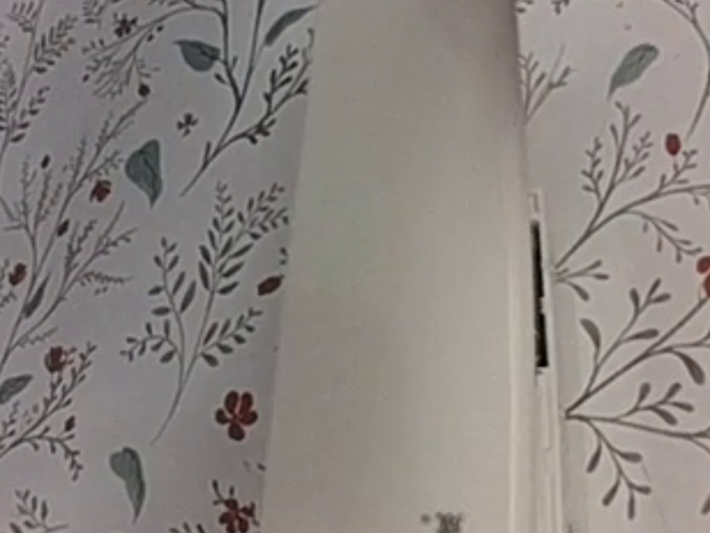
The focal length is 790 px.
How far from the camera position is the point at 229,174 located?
0.31m

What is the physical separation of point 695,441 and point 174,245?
20.5 cm

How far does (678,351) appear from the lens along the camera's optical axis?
0.22 metres

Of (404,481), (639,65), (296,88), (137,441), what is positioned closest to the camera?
(404,481)

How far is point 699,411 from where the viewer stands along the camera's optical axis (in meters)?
0.21

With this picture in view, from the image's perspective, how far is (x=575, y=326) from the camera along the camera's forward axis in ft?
0.78

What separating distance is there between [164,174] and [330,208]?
24.8 cm

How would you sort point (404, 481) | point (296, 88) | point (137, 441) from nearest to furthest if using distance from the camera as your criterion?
point (404, 481) → point (137, 441) → point (296, 88)

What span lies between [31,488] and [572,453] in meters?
0.21

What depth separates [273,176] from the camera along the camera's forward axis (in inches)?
11.90

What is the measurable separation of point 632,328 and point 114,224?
214 mm

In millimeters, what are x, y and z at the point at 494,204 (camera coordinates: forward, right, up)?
(87, 16, 7)

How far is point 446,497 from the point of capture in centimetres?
7.5

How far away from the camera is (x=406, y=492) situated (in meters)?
0.08

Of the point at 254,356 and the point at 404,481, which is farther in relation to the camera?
the point at 254,356

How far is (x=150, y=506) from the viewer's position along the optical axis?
268mm

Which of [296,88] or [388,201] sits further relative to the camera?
[296,88]

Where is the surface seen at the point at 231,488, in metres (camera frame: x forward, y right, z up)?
(0.260, -0.042, -0.076)

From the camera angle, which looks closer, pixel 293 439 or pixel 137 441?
pixel 293 439

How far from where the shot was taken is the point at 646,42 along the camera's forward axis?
26.3 centimetres

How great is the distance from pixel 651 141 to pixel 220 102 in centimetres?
17.9

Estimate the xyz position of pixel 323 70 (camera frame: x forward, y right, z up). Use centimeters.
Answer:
(10.1, -0.4, 2.6)

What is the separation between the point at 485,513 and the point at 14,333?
0.30 metres
